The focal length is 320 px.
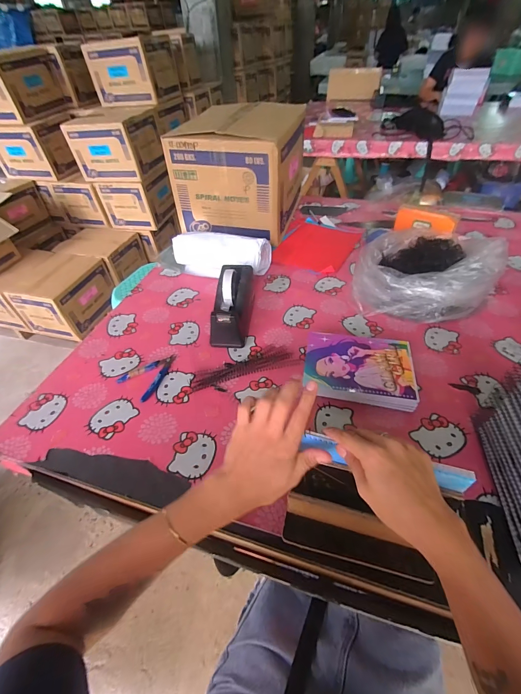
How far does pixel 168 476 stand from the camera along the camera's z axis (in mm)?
515

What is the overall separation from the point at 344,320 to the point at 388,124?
2025 mm

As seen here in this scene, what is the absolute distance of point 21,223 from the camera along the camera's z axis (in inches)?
84.58

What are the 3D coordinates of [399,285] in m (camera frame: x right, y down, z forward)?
(0.300, -0.134, 0.687)

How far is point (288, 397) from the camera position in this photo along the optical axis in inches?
14.65

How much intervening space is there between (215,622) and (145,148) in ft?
8.223

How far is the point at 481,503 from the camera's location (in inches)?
18.26

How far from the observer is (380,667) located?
1.413ft

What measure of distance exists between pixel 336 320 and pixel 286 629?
58.8 cm

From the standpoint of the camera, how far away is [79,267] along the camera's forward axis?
1.902 m

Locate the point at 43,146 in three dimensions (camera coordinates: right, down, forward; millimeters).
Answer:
(-1440, -1333, 2113)

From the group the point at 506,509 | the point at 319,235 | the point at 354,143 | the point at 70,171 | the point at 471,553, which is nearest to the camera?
the point at 471,553

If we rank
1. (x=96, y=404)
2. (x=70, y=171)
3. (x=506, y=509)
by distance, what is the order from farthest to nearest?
(x=70, y=171) > (x=96, y=404) > (x=506, y=509)

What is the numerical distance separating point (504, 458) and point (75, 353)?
2.716 feet

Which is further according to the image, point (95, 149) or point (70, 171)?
point (70, 171)

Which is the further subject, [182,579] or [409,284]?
[182,579]

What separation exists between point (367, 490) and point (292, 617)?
353mm

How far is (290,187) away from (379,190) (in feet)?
5.054

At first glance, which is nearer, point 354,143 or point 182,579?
point 182,579

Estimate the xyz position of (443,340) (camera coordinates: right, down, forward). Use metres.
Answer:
(0.403, -0.013, 0.699)

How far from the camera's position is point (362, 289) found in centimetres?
74.9

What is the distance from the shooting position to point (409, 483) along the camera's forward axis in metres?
0.303

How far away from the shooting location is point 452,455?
0.521 m
